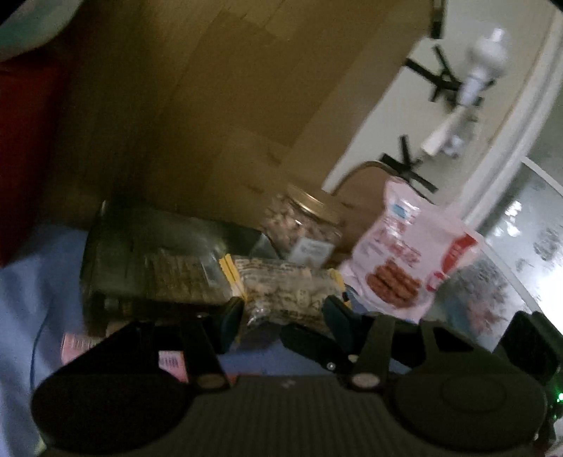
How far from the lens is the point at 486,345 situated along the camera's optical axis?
482mm

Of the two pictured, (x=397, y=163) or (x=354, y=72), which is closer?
(x=354, y=72)

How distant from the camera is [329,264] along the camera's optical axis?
503mm

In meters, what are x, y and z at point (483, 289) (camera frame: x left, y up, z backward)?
(-0.499, -0.121, -0.526)

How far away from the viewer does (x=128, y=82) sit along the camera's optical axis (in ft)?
0.661

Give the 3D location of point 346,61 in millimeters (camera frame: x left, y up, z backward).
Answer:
(-73, 227, -268)

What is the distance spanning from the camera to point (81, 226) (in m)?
0.248

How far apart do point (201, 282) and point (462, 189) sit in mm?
653

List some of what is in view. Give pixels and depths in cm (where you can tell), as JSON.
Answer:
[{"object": "big brown cardboard box", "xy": [229, 88], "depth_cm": 25.2}, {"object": "small pink packet", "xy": [169, 362], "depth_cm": 18.5}, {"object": "blue cloth", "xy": [35, 281]}, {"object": "dark see-through box", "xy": [141, 253]}]

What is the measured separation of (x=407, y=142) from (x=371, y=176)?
0.096 m

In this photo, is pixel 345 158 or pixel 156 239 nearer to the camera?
pixel 156 239

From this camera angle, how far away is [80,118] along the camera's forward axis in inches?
7.84

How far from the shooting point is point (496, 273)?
0.504 metres

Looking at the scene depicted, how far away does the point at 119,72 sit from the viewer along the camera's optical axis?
0.189m

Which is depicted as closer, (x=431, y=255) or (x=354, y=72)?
(x=354, y=72)

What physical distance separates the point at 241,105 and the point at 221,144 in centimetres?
5.5

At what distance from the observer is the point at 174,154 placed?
284mm

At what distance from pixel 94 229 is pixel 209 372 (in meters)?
0.188
